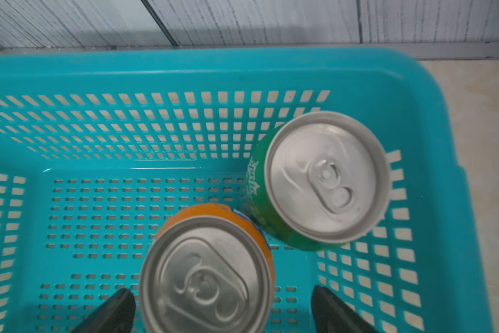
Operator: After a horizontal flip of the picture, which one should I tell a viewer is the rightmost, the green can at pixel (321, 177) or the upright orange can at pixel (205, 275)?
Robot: The upright orange can.
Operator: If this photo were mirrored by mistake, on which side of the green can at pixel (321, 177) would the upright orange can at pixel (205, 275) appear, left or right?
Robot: Right.
